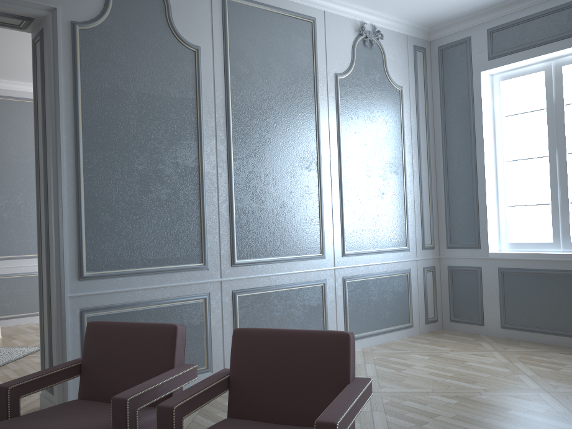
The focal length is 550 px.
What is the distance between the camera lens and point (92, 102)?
3.11m

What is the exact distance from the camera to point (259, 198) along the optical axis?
3.82m

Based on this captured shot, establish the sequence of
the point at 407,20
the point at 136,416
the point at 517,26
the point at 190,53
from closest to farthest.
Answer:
the point at 136,416, the point at 190,53, the point at 517,26, the point at 407,20

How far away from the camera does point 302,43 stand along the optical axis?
4.13 meters

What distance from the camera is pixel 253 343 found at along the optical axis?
1.98 m

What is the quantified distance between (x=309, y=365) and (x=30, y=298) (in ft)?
17.4

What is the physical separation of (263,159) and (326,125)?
2.24ft

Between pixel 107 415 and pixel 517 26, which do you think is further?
pixel 517 26

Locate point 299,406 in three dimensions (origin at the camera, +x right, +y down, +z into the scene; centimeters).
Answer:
(5, 65, 187)

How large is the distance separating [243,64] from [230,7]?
38 centimetres

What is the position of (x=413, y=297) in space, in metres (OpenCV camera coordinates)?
(1.11, 0.73, 4.82)

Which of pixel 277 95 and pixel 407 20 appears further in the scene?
pixel 407 20

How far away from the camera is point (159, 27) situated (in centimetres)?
339

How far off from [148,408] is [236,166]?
6.47 feet

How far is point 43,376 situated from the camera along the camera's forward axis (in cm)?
208

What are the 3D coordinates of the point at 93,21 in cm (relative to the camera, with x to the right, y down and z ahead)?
(-109, -110, 312)

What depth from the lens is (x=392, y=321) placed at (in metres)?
4.64

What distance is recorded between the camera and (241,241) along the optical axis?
371cm

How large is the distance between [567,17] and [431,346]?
2717mm

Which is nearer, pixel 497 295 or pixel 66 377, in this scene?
pixel 66 377

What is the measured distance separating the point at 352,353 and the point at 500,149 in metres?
3.48

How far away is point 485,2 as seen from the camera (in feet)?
14.7

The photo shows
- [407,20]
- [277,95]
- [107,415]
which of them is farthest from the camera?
[407,20]
